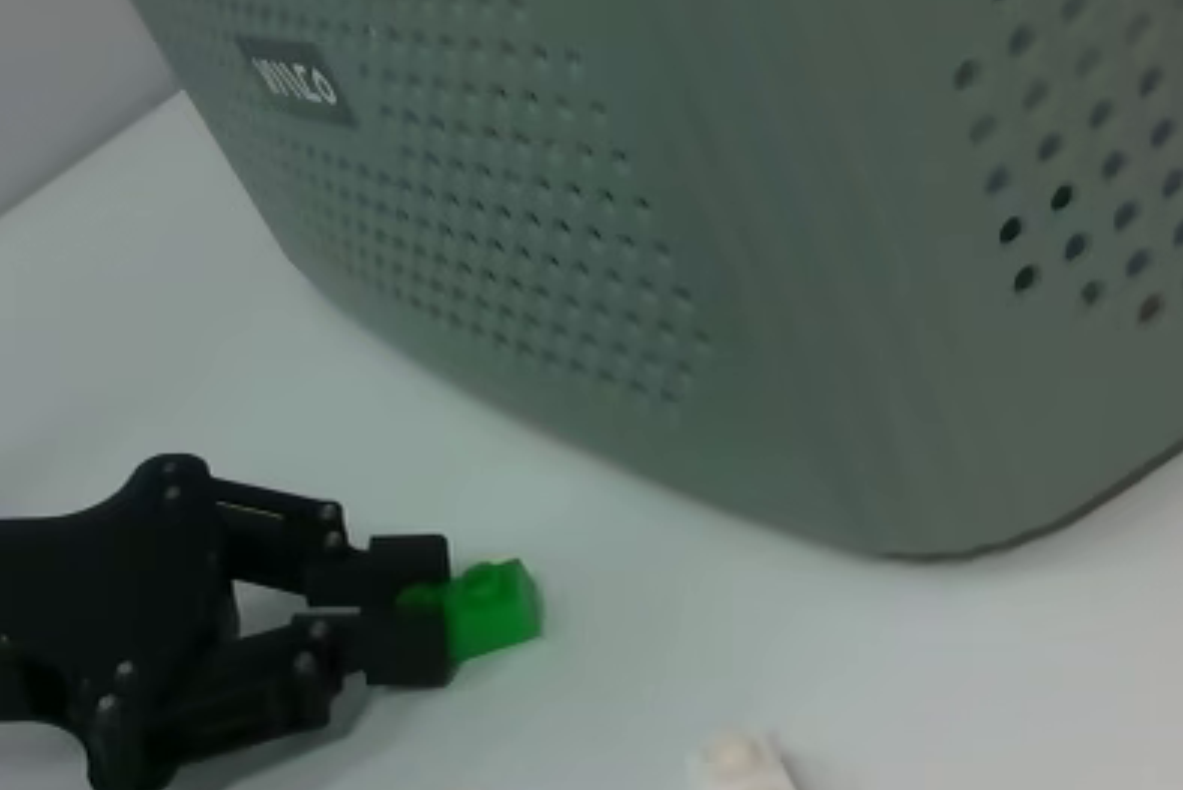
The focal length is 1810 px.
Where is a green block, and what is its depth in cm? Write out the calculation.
Position in the image: (475, 608)
Opposite edges: (462, 573), (495, 653)
Apparent span = sqrt((495 - 462)^2 + (653 - 573)^2) = 87 px
Actual span: about 1.9 cm
Distance = focal length * actual span / apparent span = 1810 * 1.9 / 87 = 39.5 cm
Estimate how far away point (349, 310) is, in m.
0.544
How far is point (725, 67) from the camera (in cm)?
28.8
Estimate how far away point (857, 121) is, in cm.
29.0
